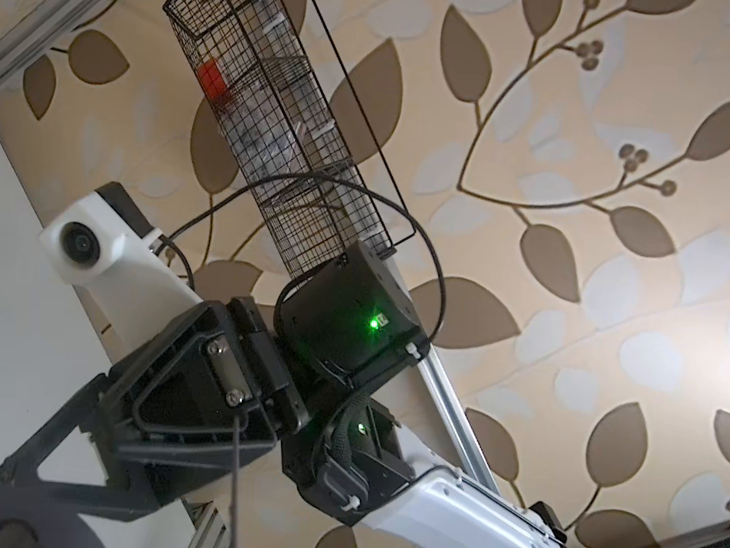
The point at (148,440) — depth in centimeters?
Approximately 18.1 cm
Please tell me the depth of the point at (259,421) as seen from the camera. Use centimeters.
Approximately 21.6 cm
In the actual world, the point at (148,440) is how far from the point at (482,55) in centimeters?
Approximately 66.5 cm
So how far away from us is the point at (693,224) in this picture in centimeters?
Approximately 75.0 cm
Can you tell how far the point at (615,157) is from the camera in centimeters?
Approximately 74.1 cm
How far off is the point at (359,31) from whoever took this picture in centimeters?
Approximately 72.2 cm
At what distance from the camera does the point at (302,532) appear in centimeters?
Approximately 80.5 cm
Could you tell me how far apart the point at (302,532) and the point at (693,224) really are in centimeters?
Approximately 65.6 cm
